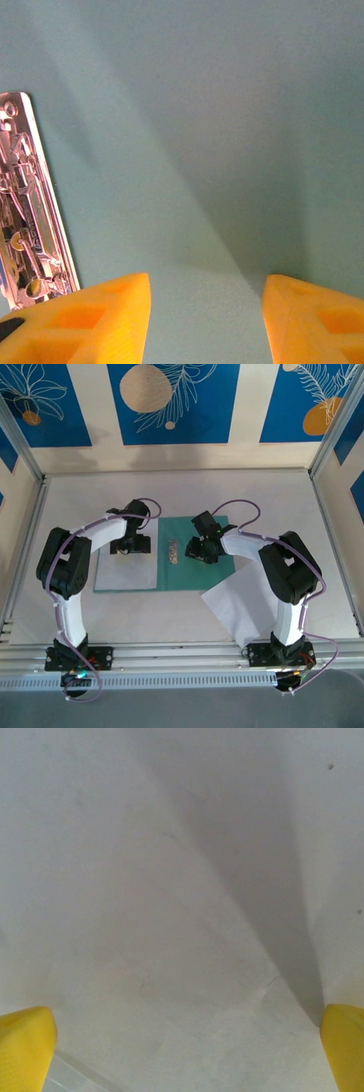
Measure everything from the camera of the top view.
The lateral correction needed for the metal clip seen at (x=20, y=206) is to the left.
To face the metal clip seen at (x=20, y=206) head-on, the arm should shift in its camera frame up.
